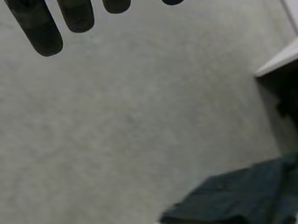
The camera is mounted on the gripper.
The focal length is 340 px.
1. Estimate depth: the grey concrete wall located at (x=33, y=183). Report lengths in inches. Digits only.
28.2
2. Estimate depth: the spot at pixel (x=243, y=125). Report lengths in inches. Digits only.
56.3
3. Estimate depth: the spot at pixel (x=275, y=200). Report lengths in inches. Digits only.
20.6
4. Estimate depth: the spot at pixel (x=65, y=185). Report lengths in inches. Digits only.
30.1
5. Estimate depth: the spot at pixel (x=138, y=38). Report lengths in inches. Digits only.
44.5
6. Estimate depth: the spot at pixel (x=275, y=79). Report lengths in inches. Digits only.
72.1
